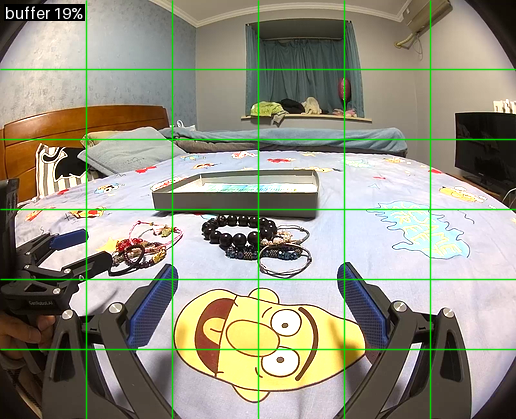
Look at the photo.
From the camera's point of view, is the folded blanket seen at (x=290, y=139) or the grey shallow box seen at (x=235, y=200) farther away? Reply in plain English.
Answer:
That's the folded blanket.
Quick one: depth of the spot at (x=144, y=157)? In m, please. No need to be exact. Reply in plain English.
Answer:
Roughly 0.98 m.
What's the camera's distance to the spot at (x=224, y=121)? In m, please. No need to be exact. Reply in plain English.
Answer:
The depth is 2.42 m.
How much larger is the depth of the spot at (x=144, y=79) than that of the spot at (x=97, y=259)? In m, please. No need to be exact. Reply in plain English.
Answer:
Around 1.29 m deeper.
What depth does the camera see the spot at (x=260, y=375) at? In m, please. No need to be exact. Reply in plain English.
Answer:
Maybe 0.09 m.
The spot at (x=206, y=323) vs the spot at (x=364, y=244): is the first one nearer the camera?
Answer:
Yep.
